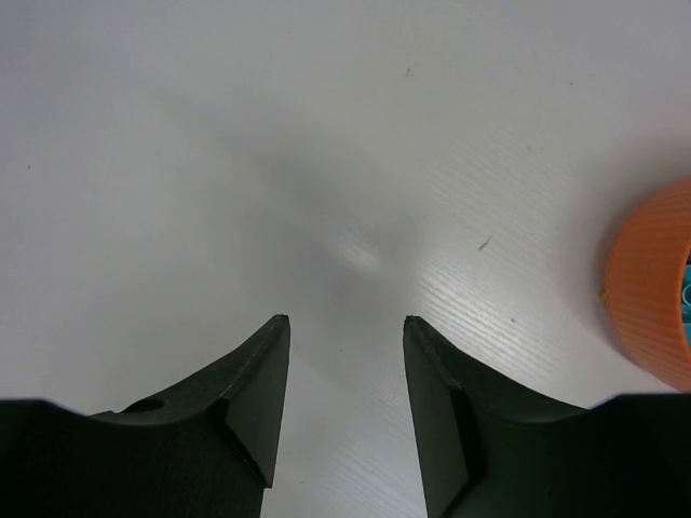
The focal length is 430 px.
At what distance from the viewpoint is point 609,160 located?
0.951 feet

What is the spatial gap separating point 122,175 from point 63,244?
0.072 meters

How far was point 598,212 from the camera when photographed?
0.291 m

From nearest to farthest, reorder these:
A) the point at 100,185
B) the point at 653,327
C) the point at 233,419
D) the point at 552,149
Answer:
the point at 233,419 → the point at 653,327 → the point at 552,149 → the point at 100,185

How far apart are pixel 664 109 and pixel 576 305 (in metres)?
0.146

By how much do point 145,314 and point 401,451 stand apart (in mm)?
217

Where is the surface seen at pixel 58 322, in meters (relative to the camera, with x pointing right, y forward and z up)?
(-0.230, 0.327, -0.045)

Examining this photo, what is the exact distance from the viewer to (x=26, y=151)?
0.326m

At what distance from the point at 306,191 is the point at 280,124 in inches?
2.06

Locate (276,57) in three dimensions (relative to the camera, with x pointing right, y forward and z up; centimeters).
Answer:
(-5.6, 30.7, 15.0)

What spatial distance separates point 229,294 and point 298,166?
0.107 metres

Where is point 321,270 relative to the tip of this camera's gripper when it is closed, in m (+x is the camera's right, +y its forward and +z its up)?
(-0.021, 0.160, 0.017)

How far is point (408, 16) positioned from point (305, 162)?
12.6cm

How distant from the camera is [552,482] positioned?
0.158 ft

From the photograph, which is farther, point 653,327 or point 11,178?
point 11,178

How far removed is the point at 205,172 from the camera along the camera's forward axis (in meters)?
0.314

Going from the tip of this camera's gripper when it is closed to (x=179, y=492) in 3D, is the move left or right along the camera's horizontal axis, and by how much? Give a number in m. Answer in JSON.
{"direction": "left", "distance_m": 0.022}

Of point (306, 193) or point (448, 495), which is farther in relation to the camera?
point (306, 193)

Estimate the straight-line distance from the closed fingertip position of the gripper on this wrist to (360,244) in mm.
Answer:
161

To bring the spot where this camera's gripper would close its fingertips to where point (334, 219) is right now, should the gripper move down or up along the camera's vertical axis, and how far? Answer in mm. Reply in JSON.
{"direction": "up", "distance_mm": 54}

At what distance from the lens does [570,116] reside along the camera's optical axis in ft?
0.955

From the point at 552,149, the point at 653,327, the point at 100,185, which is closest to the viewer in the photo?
the point at 653,327

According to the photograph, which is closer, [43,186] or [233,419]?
[233,419]

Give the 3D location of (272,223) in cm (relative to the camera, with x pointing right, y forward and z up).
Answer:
(-5.9, 31.0, 2.9)

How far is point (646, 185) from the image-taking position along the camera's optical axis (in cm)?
28.8

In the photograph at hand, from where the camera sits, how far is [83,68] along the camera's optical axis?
320 millimetres

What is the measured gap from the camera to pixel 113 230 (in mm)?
321
